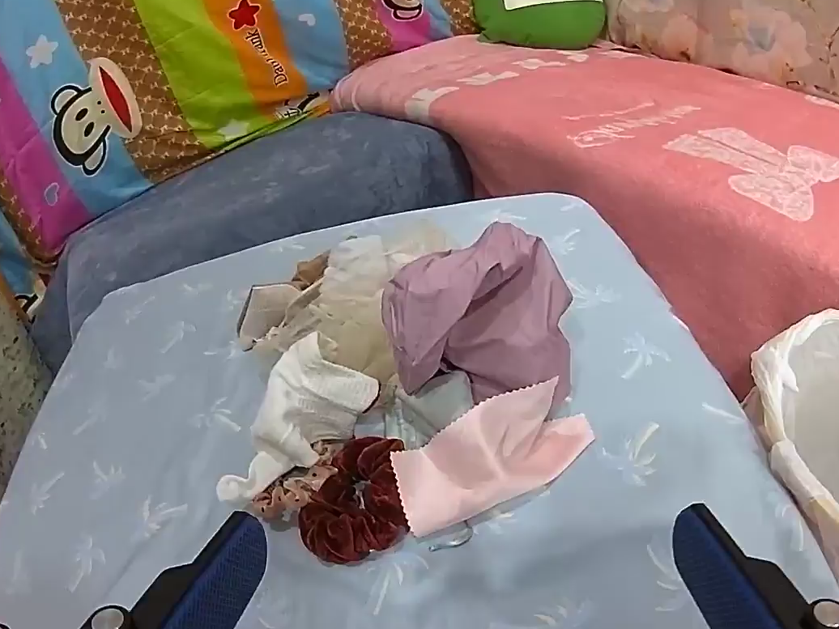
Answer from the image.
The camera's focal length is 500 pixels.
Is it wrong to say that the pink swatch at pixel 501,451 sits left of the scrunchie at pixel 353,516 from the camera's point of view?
yes
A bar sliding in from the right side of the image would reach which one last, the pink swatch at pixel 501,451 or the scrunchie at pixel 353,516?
the scrunchie
